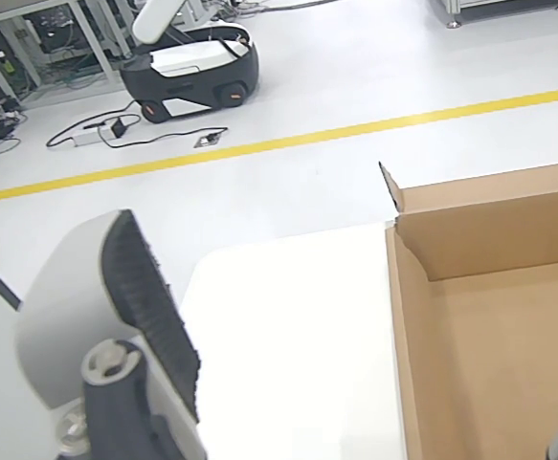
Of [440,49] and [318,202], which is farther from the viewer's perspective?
[440,49]

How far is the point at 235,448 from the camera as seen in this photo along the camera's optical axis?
0.345 metres

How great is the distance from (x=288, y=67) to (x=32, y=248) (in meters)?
1.704

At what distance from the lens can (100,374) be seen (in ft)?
0.291

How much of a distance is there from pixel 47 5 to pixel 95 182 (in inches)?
64.23

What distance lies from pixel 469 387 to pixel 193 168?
6.483ft

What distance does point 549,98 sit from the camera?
1819mm

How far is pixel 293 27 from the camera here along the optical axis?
11.251 feet

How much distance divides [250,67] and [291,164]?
32.22 inches

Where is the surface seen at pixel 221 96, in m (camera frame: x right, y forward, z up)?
(-0.303, 2.562, 0.720)

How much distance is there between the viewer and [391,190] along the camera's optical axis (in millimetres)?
397

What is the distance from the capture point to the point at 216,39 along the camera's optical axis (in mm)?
2625

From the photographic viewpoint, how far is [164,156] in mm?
2378

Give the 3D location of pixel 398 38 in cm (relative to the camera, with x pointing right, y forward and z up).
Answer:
(73.0, 275.3, 118.9)

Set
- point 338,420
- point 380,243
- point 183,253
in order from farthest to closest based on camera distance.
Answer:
point 183,253 → point 380,243 → point 338,420

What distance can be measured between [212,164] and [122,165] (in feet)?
1.755

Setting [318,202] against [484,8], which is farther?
[484,8]

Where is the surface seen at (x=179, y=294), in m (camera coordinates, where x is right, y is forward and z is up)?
(-0.313, 1.545, -0.206)

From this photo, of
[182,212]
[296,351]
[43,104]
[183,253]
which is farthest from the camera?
[43,104]

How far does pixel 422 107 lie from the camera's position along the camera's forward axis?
2.059 m

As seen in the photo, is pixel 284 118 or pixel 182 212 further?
pixel 284 118

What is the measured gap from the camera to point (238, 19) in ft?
12.762

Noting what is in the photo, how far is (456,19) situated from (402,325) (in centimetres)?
306.4
